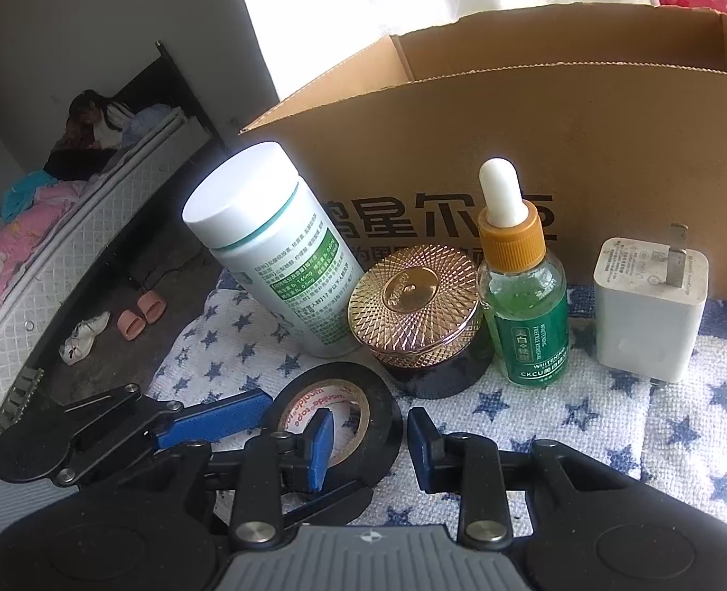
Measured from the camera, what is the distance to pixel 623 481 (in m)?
0.062

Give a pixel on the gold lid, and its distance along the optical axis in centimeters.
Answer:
(417,312), 14.4 centimeters

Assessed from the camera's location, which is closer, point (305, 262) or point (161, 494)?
point (161, 494)

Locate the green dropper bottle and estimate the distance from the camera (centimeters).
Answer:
[525, 302], 11.6 centimeters

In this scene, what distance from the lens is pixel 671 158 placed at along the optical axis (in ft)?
0.331

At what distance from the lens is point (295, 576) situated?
1.77 inches

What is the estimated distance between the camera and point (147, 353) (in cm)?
121.0

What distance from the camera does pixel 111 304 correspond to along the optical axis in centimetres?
158.4

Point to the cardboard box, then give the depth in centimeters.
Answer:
(560, 138), 12.1 centimeters

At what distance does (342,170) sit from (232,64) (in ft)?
6.506

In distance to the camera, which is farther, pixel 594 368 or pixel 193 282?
pixel 193 282

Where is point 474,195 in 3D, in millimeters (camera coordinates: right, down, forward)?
(47, -43, 161)

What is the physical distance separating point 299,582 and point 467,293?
0.115 m

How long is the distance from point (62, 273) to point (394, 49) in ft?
5.313

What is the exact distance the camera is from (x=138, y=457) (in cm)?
12.8

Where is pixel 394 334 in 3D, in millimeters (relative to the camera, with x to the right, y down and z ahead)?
(11, 14, 143)

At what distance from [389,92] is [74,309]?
1893 mm

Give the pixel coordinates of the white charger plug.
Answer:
[650, 312]

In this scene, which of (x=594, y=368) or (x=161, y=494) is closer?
(x=161, y=494)

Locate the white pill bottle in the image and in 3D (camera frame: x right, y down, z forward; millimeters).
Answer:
(280, 259), at (-33, -14, 153)

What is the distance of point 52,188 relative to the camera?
1587mm

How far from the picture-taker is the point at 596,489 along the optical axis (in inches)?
2.56
